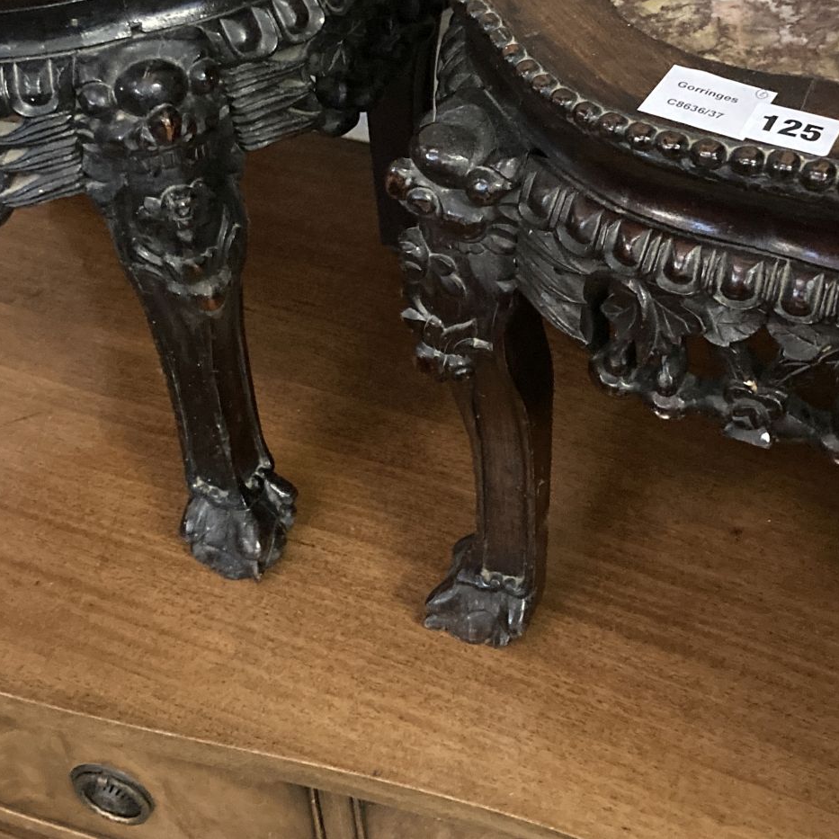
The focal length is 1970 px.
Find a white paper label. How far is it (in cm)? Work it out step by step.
Location: (737, 111)
Opposite edges: (653, 88), (838, 137)
Size in the image = √((838 − 653)² + (137 − 88)²) = 191 px
Real size ≈ 7.6 cm
Distance from the camera = focal length × real size ÷ size in the image = 1970 × 7.6 ÷ 191 = 78.4 cm
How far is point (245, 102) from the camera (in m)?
0.948
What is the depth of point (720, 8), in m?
0.841
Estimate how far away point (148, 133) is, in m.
0.895
